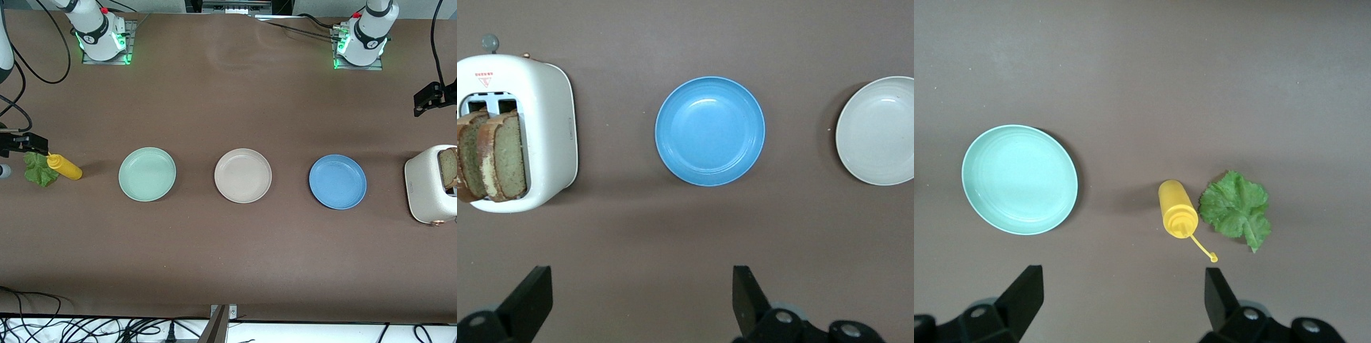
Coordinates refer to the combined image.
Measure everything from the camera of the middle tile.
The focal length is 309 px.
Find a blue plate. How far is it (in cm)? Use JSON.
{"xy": [710, 130], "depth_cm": 57.1}
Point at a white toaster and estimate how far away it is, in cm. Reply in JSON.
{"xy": [546, 121], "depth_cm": 43.3}
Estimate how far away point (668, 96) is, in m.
0.543
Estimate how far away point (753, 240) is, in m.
0.611
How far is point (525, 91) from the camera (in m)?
0.411
